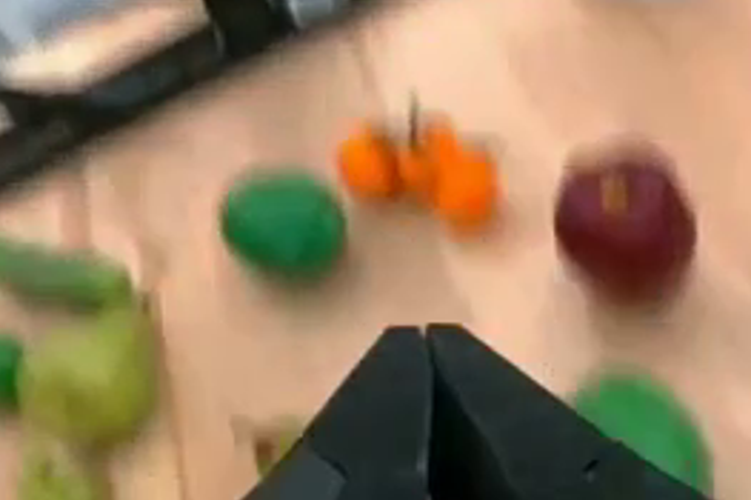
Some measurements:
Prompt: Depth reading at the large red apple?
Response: 43.6 centimeters

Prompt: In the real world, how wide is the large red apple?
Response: 6.1 centimeters

